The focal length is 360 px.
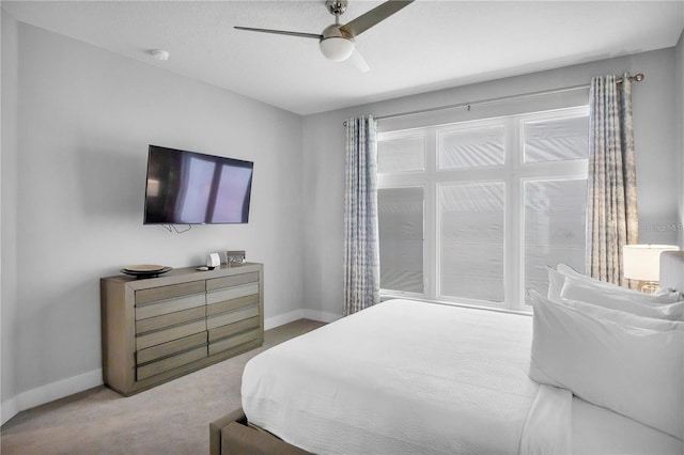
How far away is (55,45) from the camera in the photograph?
2.84 meters

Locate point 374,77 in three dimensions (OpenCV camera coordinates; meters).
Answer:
(0.34, -1.57, 3.79)

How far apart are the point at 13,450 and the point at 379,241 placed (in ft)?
12.3

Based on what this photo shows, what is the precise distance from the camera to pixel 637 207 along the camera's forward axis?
3.18m

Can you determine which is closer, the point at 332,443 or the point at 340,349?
the point at 332,443

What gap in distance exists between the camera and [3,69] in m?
2.53

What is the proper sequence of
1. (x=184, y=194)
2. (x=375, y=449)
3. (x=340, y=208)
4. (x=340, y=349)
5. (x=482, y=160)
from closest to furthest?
1. (x=375, y=449)
2. (x=340, y=349)
3. (x=184, y=194)
4. (x=482, y=160)
5. (x=340, y=208)

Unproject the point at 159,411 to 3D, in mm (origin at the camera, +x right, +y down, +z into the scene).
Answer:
(-1318, 1334, 2627)

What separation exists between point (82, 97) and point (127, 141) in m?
0.46

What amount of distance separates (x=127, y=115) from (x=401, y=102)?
117 inches

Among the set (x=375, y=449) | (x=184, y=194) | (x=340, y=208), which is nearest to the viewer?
(x=375, y=449)

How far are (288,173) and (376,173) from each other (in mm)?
1271

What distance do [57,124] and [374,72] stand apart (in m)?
2.79

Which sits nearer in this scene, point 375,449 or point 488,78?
point 375,449

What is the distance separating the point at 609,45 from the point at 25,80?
15.2ft

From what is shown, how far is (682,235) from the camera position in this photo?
288 centimetres

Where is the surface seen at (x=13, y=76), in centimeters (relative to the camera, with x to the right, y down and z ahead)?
(-236, -109, 261)

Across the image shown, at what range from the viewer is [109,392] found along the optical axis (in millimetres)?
2945

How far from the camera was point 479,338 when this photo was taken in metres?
2.20

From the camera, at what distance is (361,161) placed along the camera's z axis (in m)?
4.57

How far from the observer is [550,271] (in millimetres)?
2482

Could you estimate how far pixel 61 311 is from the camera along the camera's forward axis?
2879 millimetres

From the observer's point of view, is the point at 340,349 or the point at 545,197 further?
the point at 545,197
